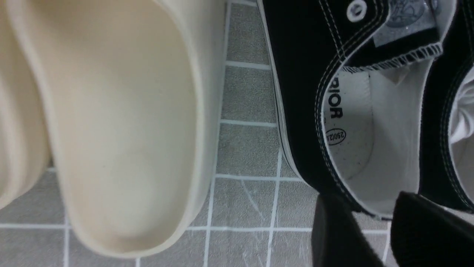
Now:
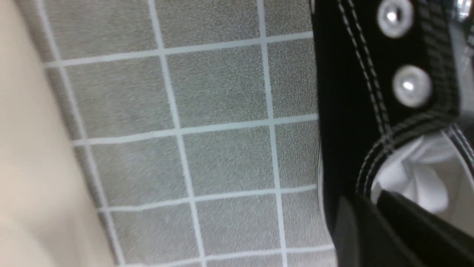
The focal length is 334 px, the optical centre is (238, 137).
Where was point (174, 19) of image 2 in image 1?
out of view
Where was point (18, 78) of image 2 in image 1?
out of view
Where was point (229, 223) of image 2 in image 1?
hidden
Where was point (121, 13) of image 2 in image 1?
out of view
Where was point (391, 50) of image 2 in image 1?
out of view
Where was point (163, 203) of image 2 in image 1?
[263, 122]
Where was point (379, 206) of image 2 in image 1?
on the gripper
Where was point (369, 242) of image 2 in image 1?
on the gripper
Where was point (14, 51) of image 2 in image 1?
out of view
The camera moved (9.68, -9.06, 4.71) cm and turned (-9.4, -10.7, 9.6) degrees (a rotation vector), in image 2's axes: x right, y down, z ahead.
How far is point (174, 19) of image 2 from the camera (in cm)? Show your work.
In image 1: out of view, so can't triangulate
Depth ≈ 14.9 cm
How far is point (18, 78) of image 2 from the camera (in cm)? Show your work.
In image 1: out of view, so can't triangulate
Depth ≈ 13.7 cm
